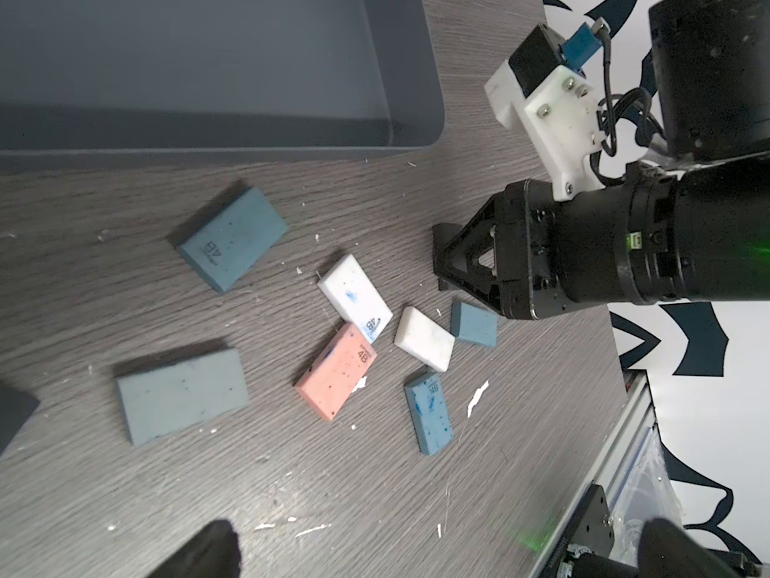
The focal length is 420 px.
If someone pokes the right side of the blue eraser near (222, 251) from the camera's perspective, does it slide closer or farther with respect to the pink eraser near (339, 368)? farther
Between the blue eraser near (222, 251) and the pink eraser near (339, 368), which has the larger pixel column number, counting from the image's left edge: the pink eraser near (339, 368) or the blue eraser near (222, 251)? the pink eraser
Suppose a robot labels objects in order along a horizontal pass, and the dark grey eraser near (180, 394) gets an earlier label than the white eraser near (347, 288). Did it start at the right or left? left
If the white eraser near (347, 288) tows the dark grey eraser near (180, 394) behind it, which way is the pair heading in the image, right or left? right
